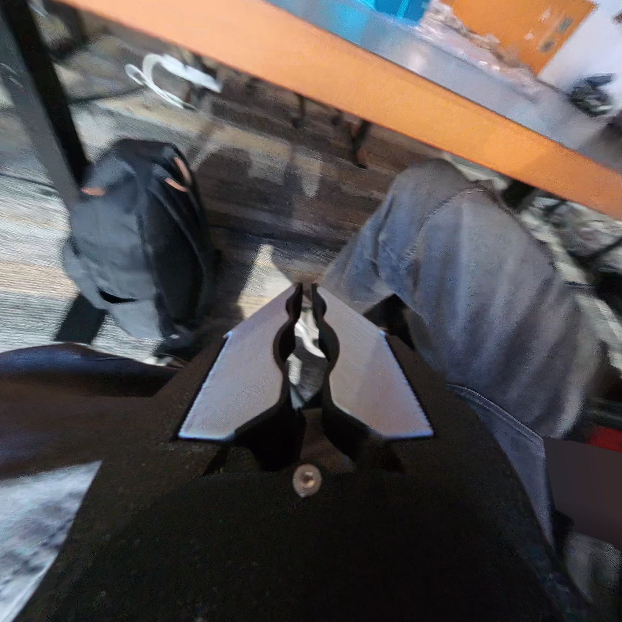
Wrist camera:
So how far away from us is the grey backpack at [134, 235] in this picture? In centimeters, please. Roughly 47.8cm.
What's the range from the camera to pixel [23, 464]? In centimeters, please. Estimated at 8.5cm.
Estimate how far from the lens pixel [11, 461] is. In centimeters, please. Maybe 8.5cm.
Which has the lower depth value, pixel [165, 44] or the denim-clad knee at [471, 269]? The denim-clad knee at [471, 269] is closer.
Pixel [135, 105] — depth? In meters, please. It's 1.285m away.
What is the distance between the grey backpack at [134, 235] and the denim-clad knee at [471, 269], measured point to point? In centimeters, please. I'd say 53.6cm.
